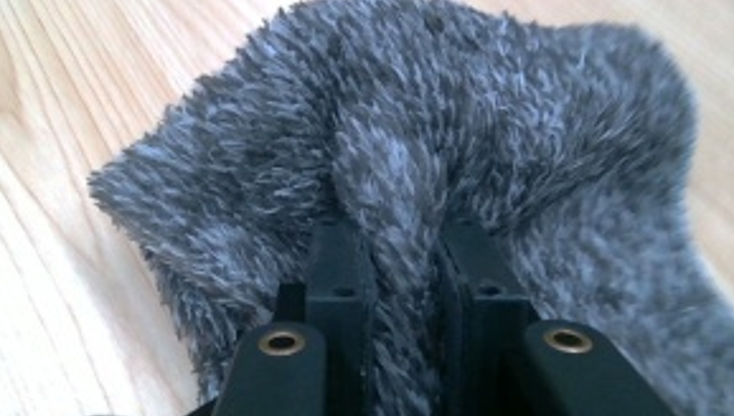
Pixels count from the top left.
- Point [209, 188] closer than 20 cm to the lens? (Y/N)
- Y
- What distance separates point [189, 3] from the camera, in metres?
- 0.167 m
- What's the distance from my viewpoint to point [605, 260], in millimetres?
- 118 mm
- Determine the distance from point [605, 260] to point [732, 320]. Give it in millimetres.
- 27 mm
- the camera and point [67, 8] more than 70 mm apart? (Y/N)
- Y
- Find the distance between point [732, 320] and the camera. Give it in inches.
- 4.5 in
